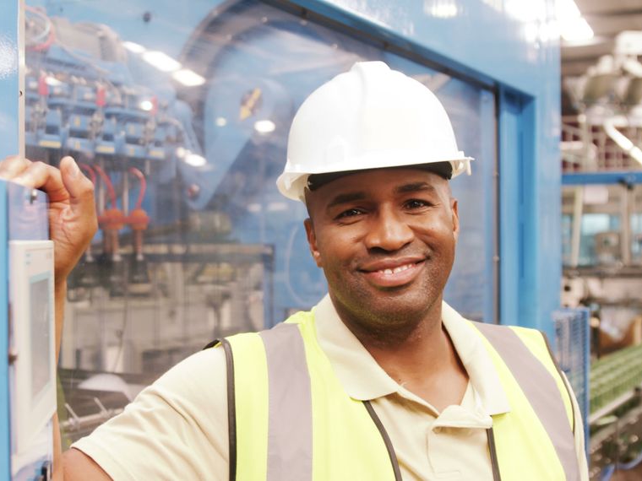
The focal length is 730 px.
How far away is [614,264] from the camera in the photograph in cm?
735

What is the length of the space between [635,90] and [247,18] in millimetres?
5221

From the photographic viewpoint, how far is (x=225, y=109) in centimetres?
233

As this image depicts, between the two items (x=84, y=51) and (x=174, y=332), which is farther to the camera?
(x=174, y=332)

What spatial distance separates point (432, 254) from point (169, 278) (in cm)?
119

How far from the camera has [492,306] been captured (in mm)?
3094

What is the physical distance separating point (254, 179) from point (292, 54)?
0.42m

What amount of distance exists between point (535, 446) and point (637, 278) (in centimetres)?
608

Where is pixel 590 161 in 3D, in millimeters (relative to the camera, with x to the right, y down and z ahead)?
(2886, -846, 7978)

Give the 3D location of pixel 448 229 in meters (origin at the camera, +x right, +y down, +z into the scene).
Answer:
(0.22, -0.02, 1.30)

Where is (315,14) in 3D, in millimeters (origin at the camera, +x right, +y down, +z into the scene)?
(-16, -636, 2060)

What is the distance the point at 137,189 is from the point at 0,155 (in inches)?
44.2

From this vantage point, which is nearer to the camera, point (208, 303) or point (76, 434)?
point (76, 434)

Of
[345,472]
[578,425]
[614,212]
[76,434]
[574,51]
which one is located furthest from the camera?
[574,51]

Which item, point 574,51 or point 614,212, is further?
point 574,51

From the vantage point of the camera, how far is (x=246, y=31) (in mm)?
2164

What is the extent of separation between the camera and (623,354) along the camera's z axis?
5.01 m

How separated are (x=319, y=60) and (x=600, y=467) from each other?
7.41 ft

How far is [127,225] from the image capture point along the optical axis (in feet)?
7.05

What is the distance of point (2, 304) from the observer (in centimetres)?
71

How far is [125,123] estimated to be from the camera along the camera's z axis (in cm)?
205

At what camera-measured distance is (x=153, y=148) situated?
2.16 metres

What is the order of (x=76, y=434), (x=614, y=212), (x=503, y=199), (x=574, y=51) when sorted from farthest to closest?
(x=574, y=51)
(x=614, y=212)
(x=503, y=199)
(x=76, y=434)
